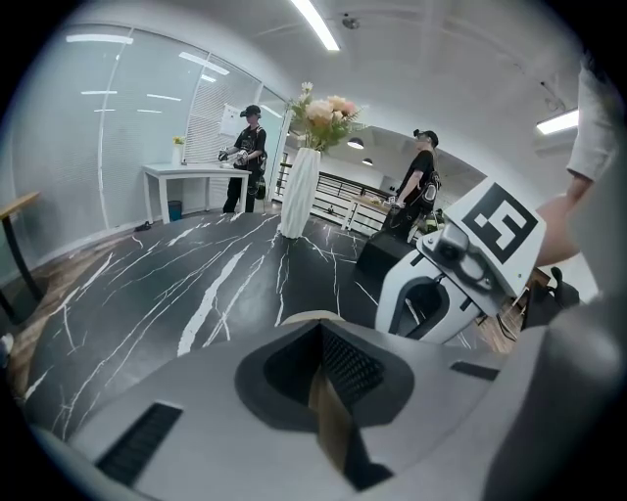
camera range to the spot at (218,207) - 230 cm
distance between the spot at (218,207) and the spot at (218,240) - 264 cm
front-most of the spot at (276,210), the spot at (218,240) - The spot at (218,240)
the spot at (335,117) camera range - 24 cm
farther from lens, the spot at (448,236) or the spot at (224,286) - The spot at (224,286)
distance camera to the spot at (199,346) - 11 cm
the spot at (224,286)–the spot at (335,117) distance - 37 cm
